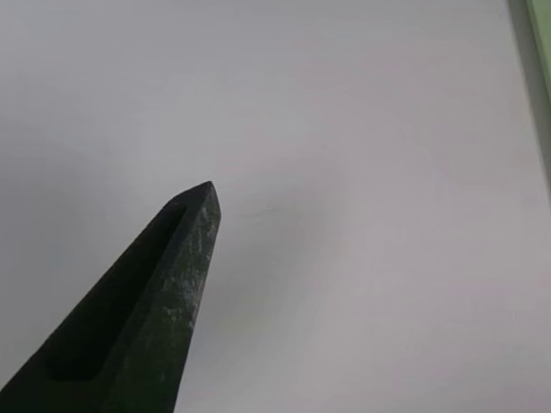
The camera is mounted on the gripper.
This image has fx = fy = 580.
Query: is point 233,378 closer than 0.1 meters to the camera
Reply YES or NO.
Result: NO.
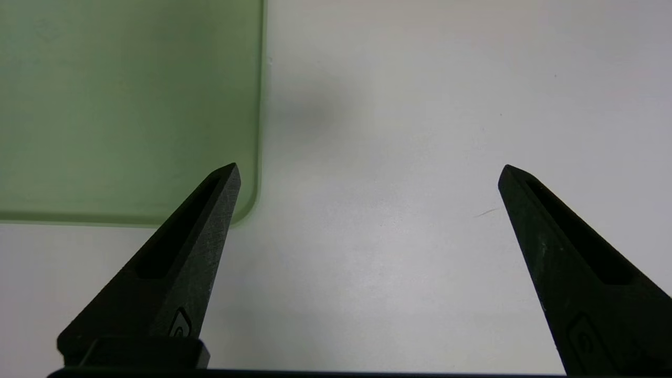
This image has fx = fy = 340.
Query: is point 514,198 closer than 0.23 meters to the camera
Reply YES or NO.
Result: YES.
